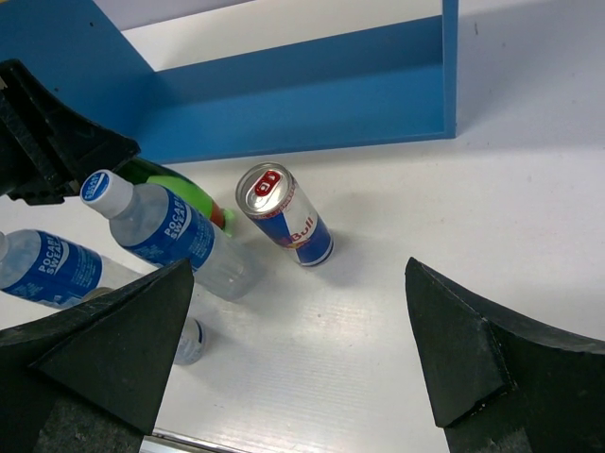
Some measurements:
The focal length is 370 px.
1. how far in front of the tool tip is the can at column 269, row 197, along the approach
The approach-axis offset between the TCP and the can at column 269, row 197 is 13.2 centimetres.
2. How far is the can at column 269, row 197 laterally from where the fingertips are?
I need to move sideways to line up with the can at column 269, row 197, and the move is 2.9 centimetres left.
